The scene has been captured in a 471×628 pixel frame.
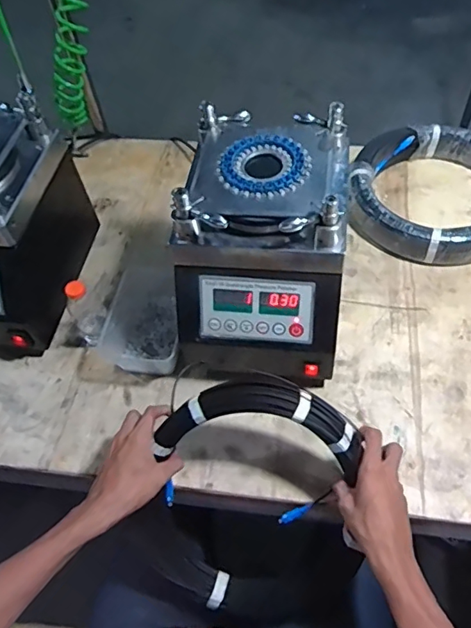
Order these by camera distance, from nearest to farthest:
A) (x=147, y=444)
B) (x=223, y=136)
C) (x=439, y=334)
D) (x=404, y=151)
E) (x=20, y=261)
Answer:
(x=147, y=444) < (x=223, y=136) < (x=439, y=334) < (x=20, y=261) < (x=404, y=151)

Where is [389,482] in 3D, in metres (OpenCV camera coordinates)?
(0.176, 0.193, 0.562)

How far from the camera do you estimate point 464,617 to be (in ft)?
3.718

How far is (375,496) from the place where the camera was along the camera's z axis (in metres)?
0.544

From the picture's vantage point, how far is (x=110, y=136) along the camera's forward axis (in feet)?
3.779

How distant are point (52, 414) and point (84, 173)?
58.0 centimetres

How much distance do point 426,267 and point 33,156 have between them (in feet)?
2.170

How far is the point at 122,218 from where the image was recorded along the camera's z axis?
1.020m

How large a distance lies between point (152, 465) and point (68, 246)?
0.523 metres

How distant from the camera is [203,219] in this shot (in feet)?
1.952

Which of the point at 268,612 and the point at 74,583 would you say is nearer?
the point at 268,612

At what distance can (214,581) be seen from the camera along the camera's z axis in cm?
65.0

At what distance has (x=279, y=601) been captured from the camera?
628mm

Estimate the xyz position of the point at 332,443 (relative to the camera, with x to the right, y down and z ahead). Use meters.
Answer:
(0.116, 0.154, 0.588)

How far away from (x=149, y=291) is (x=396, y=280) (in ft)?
1.384

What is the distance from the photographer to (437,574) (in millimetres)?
1173

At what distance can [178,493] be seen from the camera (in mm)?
692

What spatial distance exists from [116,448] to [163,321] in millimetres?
276

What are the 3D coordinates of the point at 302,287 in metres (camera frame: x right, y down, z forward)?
(0.087, -0.034, 0.641)

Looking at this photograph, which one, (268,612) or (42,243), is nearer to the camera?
(268,612)

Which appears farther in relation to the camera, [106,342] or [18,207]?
[106,342]

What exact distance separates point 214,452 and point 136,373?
181mm

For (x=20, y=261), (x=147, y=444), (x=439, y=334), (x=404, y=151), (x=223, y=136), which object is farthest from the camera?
(x=404, y=151)
